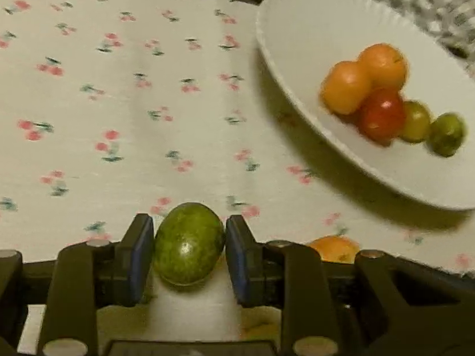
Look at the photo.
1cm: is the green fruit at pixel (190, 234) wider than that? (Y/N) Y
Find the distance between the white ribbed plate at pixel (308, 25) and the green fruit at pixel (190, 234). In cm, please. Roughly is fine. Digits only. 21
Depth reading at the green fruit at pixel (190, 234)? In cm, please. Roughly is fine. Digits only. 15
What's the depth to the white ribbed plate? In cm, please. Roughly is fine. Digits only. 31
